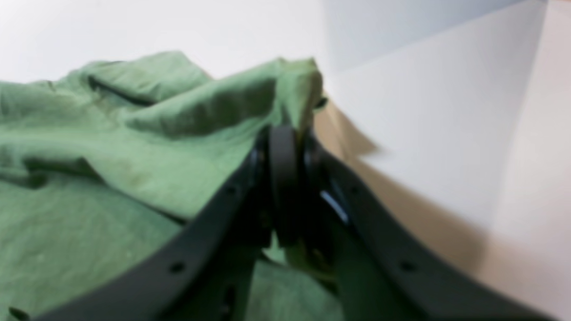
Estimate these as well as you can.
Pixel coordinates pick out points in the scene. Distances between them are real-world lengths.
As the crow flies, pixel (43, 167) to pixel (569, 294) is 11 in.
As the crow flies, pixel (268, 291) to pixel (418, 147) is 5 in.
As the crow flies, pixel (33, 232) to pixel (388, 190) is 8 in.
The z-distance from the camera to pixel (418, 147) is 7 in.
